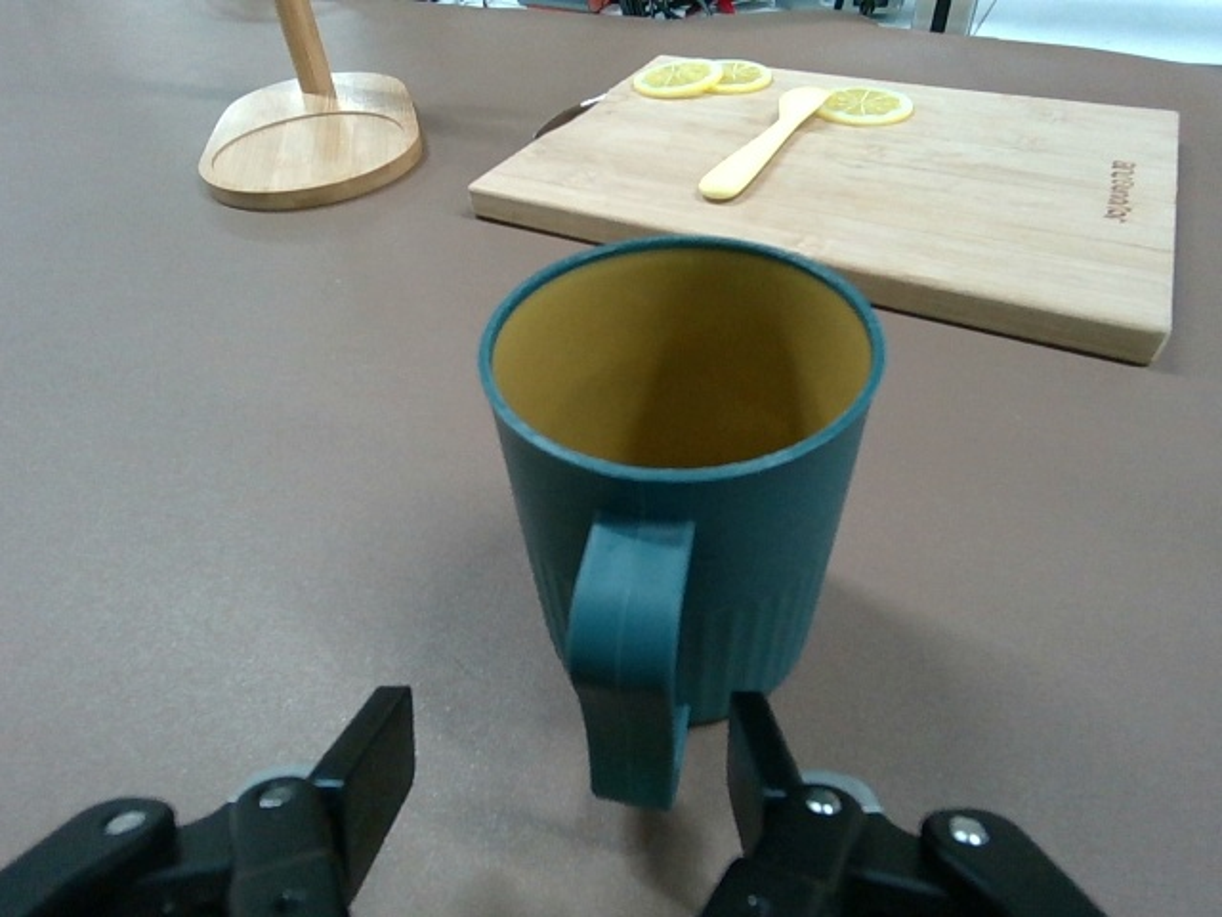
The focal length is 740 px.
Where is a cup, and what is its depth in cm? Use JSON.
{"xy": [680, 383], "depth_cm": 19.9}
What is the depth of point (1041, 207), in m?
0.347
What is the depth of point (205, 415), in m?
0.297
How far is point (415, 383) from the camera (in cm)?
30.4
